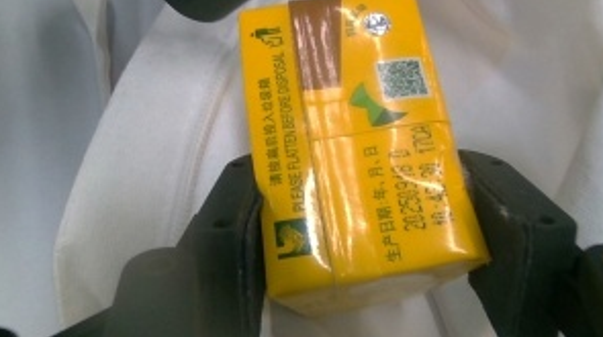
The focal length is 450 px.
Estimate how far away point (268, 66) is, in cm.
8.5
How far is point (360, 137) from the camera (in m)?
0.08
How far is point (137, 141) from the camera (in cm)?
12.0
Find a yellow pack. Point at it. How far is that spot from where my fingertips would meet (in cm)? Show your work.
Where the fingertips would meet: at (357, 184), depth ≈ 11.2 cm
Yellow pack: at (373, 235), depth ≈ 7.2 cm
Forward = object depth − fingertip depth = 7.2 − 11.2 = -4.0 cm
Right of the fingertips ≈ -0.1 cm
Down from the fingertips ≈ 0.6 cm
Distance = √(forward² + right² + down²) = √((-4.0)² + (-0.1)² + 0.6²) = 4.0 cm
